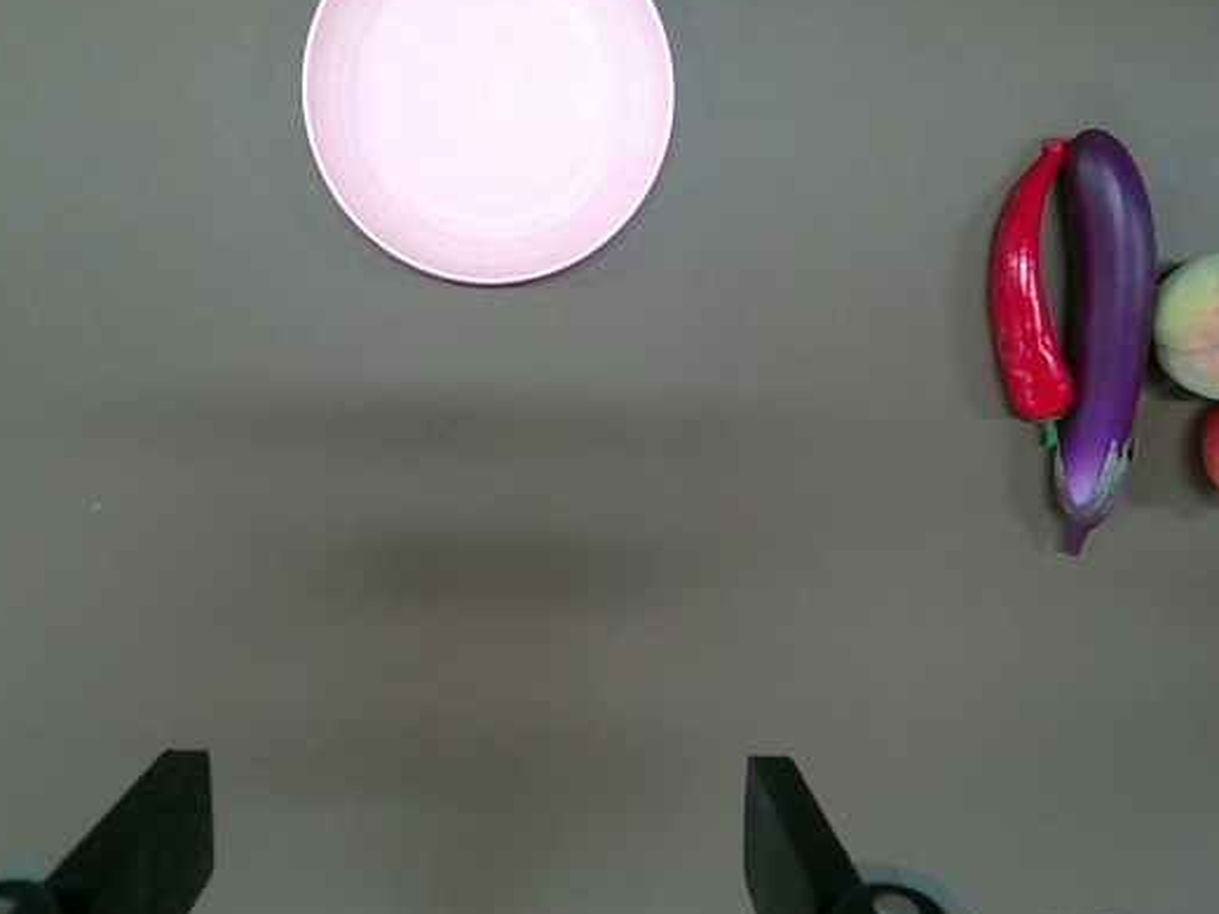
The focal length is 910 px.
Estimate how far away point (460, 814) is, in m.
0.585
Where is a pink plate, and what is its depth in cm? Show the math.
Position in the image: (488, 66)
Opposite edges: (303, 89), (671, 89)
Apparent span = 671 − 303 = 368 px
Actual span ≈ 19.5 cm
Depth = focal length × actual span ÷ apparent span = 910 × 19.5 ÷ 368 = 48.2 cm
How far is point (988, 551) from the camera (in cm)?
56.3
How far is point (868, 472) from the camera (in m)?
0.550
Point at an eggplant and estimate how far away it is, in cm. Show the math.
Position in the image: (1107, 209)
Opposite edges: (1103, 522), (1110, 135)
Apparent span = √((1110 − 1103)² + (522 − 135)²) = 387 px
Actual span ≈ 22.1 cm
Depth = focal length × actual span ÷ apparent span = 910 × 22.1 ÷ 387 = 52.0 cm
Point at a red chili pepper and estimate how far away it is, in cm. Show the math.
Position in the image: (1039, 385)
Opposite edges: (1026, 172), (1033, 421)
Apparent span = √((1033 − 1026)² + (421 − 172)²) = 249 px
Actual span ≈ 14.2 cm
Depth = focal length × actual span ÷ apparent span = 910 × 14.2 ÷ 249 = 51.9 cm
